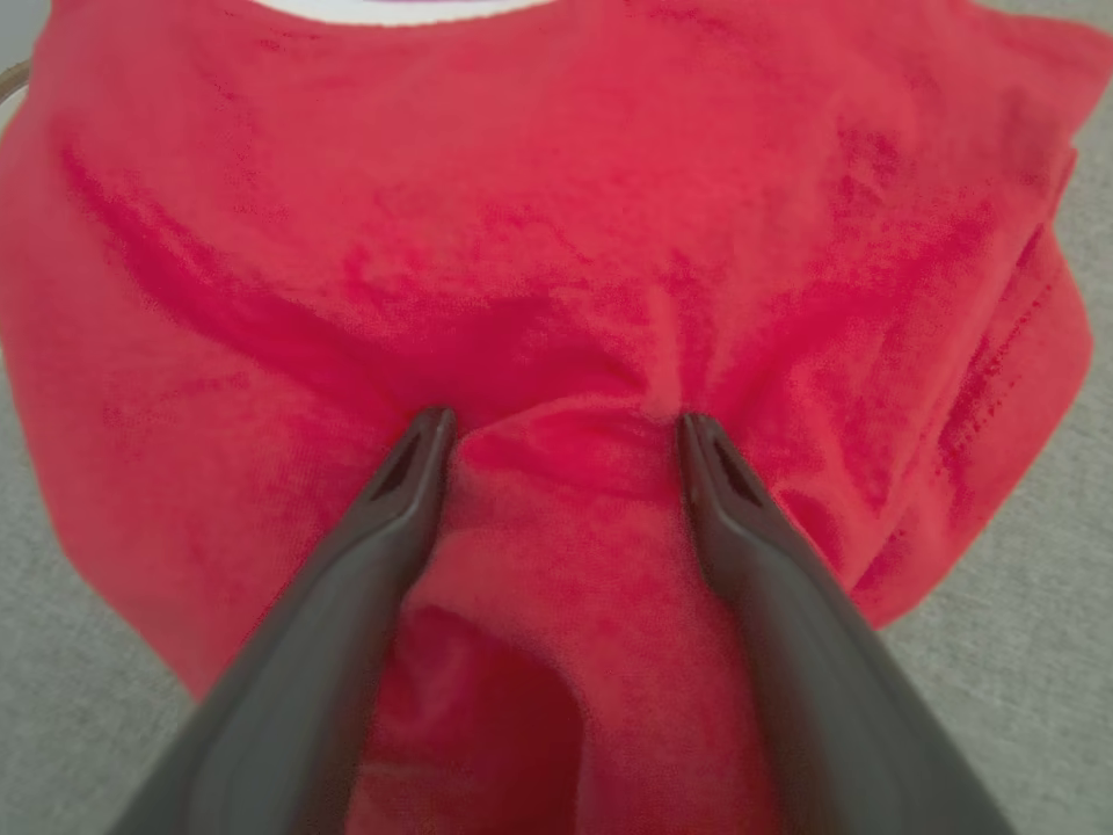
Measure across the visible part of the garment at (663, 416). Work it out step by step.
True size ≈ 20.0 cm
Opposite edges: (21, 416), (1061, 416)
Size in pixels = 1061 - 21 = 1040 px
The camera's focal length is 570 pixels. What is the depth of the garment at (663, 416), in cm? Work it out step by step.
Distance = focal length * true size / size in pixels = 570 * 20.0 / 1040 = 11.0 cm
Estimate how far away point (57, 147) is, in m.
0.11
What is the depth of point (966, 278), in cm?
11.0
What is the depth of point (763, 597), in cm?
7.3
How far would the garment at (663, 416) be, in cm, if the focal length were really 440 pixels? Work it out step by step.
Distance = focal length * true size / size in pixels = 440 * 20.0 / 1040 = 8.5 cm
